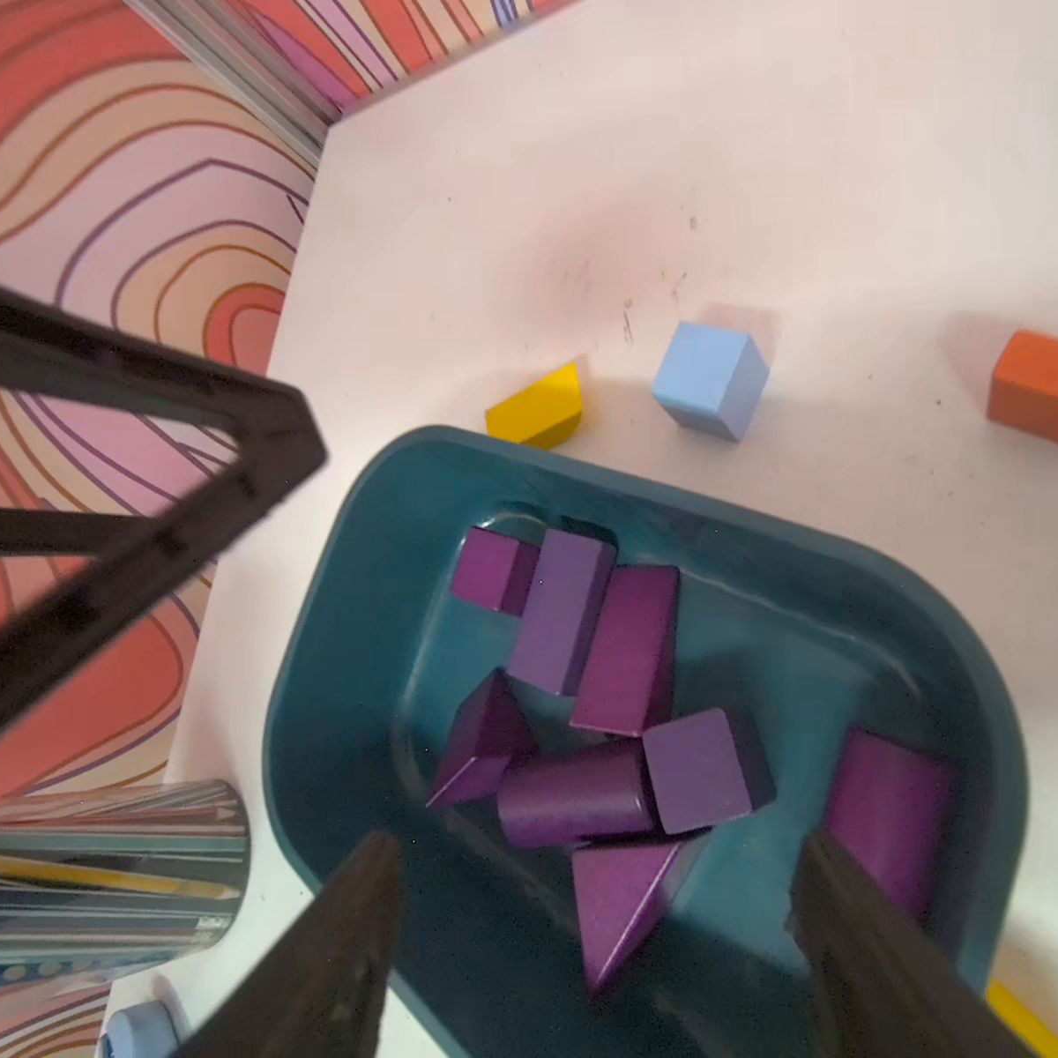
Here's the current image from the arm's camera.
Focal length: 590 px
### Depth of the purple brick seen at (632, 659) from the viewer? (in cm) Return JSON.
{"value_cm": 22.1}

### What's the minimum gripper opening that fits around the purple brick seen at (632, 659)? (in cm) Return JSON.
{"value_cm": 3.1}

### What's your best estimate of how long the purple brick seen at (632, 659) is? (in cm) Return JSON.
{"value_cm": 6.1}

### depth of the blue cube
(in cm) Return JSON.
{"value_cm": 22.1}

